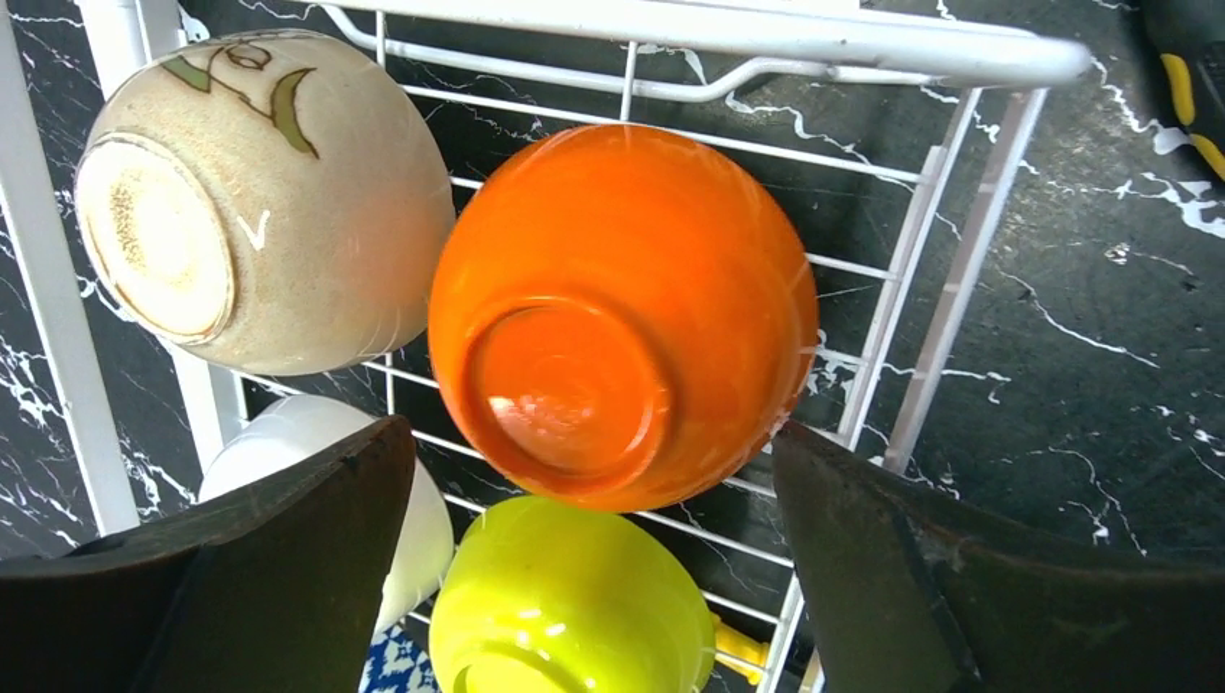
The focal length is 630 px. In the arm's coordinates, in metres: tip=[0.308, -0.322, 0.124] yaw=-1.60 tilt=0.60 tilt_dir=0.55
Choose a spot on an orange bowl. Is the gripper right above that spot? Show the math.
Orange bowl: at (623, 299)
Where the gripper would land: (591, 426)
Gap right in the picture ≈ 0.007 m
Gap up in the picture ≈ 0.032 m
Picture right, in the arm's axes = (cos(yaw), sin(yaw)) = (cos(-1.60), sin(-1.60)) = (-0.029, -1.000)
Picture up, in the arm's axes = (-sin(yaw), cos(yaw)) = (1.000, -0.029)
Move = gap right × picture right + gap up × picture up = 0.007 × (-0.029, -1.000) + 0.032 × (1.000, -0.029) = (0.032, -0.008) m
Goal = tip + move = (0.308, -0.322) + (0.032, -0.008) = (0.340, -0.330) m
Distance to move = √(0.032² + (-0.008)²) = 0.033 m
Lined up (within 0.02 m)? 0.033 ≥ 0.02, so no
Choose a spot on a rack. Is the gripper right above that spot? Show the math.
Rack: at (793, 36)
Where the gripper would land: (591, 426)
Gap right in the picture ≈ 0.041 m
Gap up in the picture ≈ 0.079 m
Picture right, in the arm's axes = (cos(yaw), sin(yaw)) = (cos(-1.60), sin(-1.60)) = (-0.029, -1.000)
Picture up, in the arm's axes = (-sin(yaw), cos(yaw)) = (1.000, -0.029)
Move = gap right × picture right + gap up × picture up = 0.041 × (-0.029, -1.000) + 0.079 × (1.000, -0.029) = (0.078, -0.043) m
Goal = tip + move = (0.308, -0.322) + (0.078, -0.043) = (0.386, -0.365) m
Distance to move = √(0.078² + (-0.043)²) = 0.089 m
Lined up (within 0.02 m)? 0.089 ≥ 0.02, so no
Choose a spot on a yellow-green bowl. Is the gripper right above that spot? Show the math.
Yellow-green bowl: at (572, 614)
Where the gripper would land: (591, 426)
Gap right in the picture ≈ -0.015 m
Gap up in the picture ≈ -0.082 m
Picture right, in the arm's axes = (cos(yaw), sin(yaw)) = (cos(-1.60), sin(-1.60)) = (-0.029, -1.000)
Picture up, in the arm's axes = (-sin(yaw), cos(yaw)) = (1.000, -0.029)
Move = gap right × picture right + gap up × picture up = -0.015 × (-0.029, -1.000) + (-0.082) × (1.000, -0.029) = (-0.082, 0.017) m
Goal = tip + move = (0.308, -0.322) + (-0.082, 0.017) = (0.226, -0.305) m
Distance to move = √((-0.082)² + 0.017²) = 0.084 m
Lined up (within 0.02 m)? 0.084 ≥ 0.02, so no
